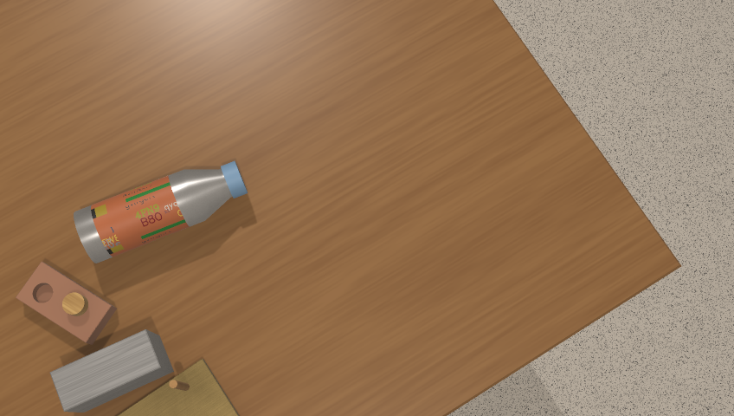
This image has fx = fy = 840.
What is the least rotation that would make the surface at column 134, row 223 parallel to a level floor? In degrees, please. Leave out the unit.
27

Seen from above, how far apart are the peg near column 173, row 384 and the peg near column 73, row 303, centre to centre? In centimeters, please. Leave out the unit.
11.3

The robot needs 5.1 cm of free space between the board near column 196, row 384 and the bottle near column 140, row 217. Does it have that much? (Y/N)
Y

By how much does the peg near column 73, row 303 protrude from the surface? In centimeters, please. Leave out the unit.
1.1

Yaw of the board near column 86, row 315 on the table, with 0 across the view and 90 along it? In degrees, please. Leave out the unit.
31

